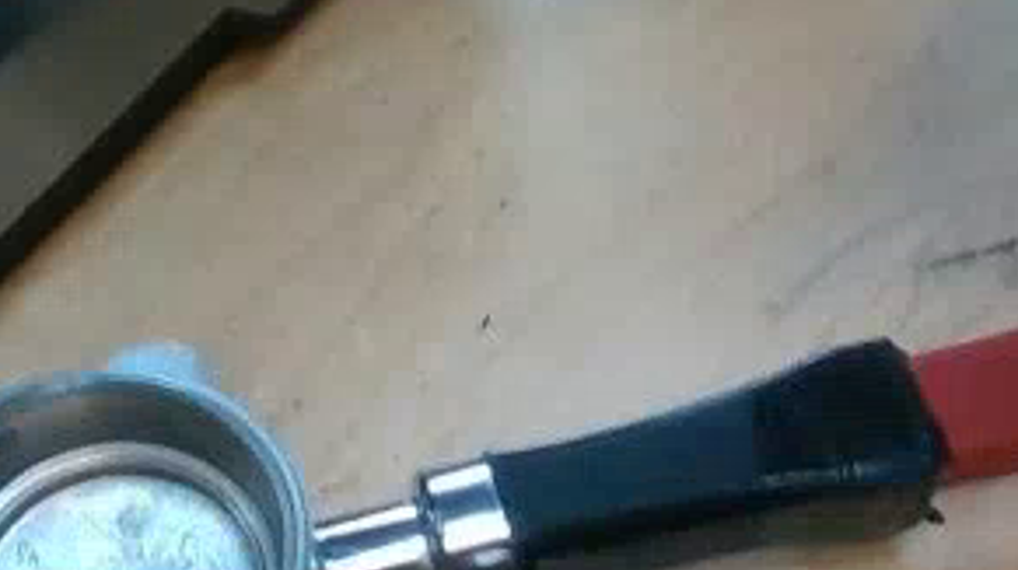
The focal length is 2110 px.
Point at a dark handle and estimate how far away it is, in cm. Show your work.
Location: (827, 452)
Edge pixels: (517, 548), (935, 419)
Span in pixels = sqrt((935 - 517)^2 + (548 - 419)^2) = 437 px
True span ≈ 7.0 cm
Distance = focal length * true span / span in pixels = 2110 * 7.0 / 437 = 33.8 cm
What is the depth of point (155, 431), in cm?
31.5
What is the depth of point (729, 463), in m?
0.332
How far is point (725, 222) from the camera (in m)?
0.390
